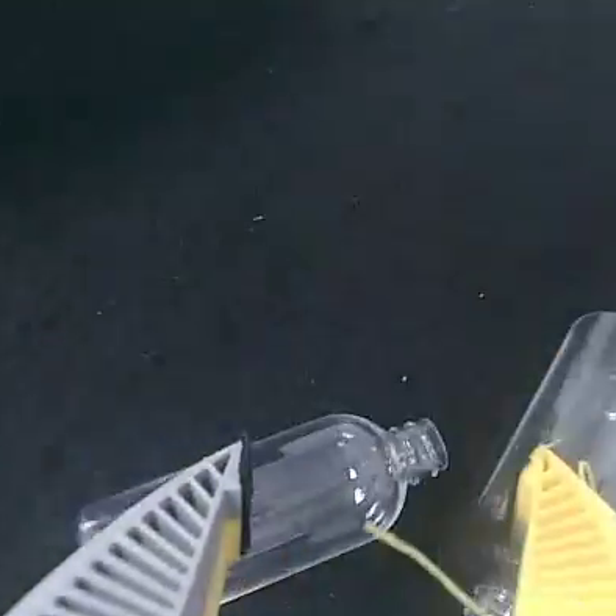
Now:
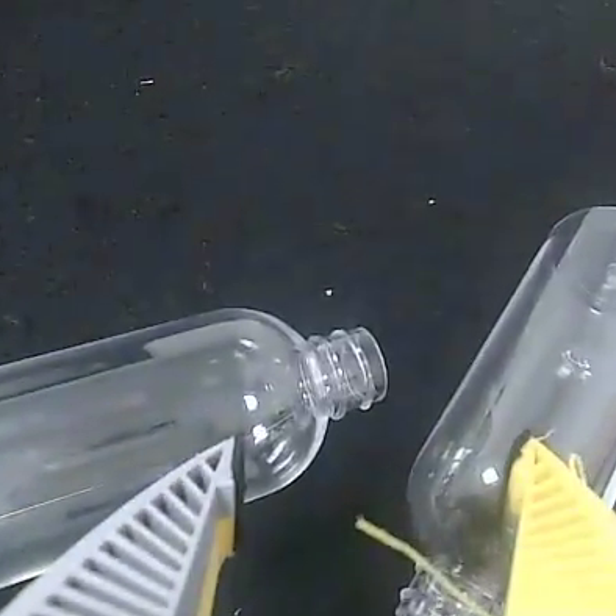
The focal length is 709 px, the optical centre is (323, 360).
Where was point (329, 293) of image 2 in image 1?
[406, 379]
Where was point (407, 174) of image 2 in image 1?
[462, 273]
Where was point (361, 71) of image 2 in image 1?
[422, 186]
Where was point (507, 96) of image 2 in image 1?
[543, 193]
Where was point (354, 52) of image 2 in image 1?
[414, 170]
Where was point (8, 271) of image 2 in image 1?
[175, 382]
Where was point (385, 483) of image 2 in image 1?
[456, 526]
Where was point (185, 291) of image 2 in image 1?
[299, 387]
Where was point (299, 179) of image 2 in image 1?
[377, 286]
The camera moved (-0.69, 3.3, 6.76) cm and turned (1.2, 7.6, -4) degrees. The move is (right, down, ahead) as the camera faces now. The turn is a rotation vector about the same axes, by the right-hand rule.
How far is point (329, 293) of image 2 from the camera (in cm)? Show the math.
In image 1: (406, 379)
Lens distortion: small
Corrected for the turn = (406, 379) rotated by (-1.2, -7.6, 4) degrees = (310, 396)
Parallax in y = 396 - 293 = 103 px
Pixels from centre = 396 - 360 = 36 px
Depth = (focal length · move down - pixels from centre · move ahead) / parallax = (709 · 3.3 - 36 · 6.76) / 103 = (2339.7 - 243.36) / 103 = 2096.34 / 103 = 20.4 cm
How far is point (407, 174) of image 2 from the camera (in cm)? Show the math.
In image 1: (462, 273)
Lens distortion: small
Corrected for the turn = (462, 273) rotated by (-1.2, -7.6, 4) degrees = (371, 296)
Parallax in y = 296 - 174 = 122 px
Pixels from centre = 296 - 360 = -64 px
Depth = (focal length · move down - pixels from centre · move ahead) / parallax = (709 · 3.3 - (-64) · 6.76) / 122 = (2339.7 - (-432.64)) / 122 = 2772.34 / 122 = 22.7 cm
